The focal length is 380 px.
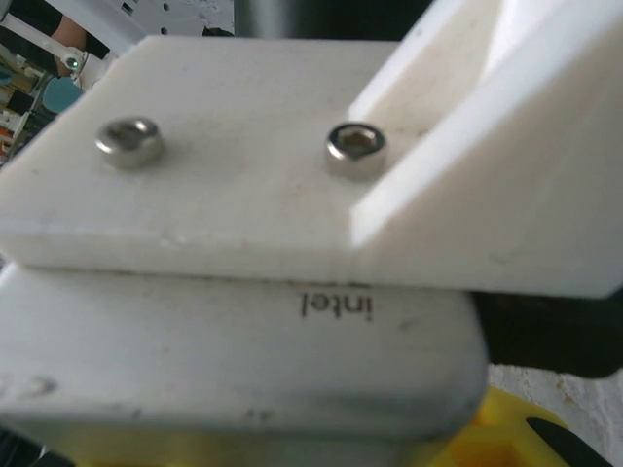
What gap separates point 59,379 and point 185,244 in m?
0.012

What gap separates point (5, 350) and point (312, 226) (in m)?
0.024

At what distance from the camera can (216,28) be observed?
1.110 feet

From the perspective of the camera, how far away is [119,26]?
0.298 m

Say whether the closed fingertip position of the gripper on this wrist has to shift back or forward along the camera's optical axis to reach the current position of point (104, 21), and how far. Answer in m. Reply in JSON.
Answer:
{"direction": "forward", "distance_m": 0.198}

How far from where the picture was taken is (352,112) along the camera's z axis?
1.47 inches

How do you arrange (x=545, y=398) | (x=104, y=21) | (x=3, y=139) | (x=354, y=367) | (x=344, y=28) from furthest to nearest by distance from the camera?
(x=3, y=139) > (x=104, y=21) > (x=545, y=398) > (x=344, y=28) > (x=354, y=367)

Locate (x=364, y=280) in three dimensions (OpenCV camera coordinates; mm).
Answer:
(4, 4, 30)

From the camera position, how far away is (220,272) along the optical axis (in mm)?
30

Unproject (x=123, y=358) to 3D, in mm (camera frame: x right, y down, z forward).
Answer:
(-13, 9, 27)

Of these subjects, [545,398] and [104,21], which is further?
[104,21]

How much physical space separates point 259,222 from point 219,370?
0.011 metres

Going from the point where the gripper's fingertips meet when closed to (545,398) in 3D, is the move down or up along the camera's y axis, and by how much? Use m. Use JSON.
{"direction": "down", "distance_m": 0.053}

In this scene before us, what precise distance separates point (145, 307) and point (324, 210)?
16 millimetres

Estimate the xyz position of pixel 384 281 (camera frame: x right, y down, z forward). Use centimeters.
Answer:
(0.6, 0.4, 3.0)

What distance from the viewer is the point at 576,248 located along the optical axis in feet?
0.089

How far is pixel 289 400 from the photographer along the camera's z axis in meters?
0.026

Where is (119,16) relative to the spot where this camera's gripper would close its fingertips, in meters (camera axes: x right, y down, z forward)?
(-0.152, -0.206, 0.200)

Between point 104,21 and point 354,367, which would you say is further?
point 104,21

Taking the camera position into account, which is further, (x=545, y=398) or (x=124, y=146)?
(x=545, y=398)

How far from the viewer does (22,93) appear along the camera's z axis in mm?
2824

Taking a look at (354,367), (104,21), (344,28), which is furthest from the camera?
(104,21)

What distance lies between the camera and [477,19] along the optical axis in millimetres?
31

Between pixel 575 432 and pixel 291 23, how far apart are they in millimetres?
227

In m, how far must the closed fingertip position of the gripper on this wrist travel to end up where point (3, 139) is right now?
3.536

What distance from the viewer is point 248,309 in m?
0.029
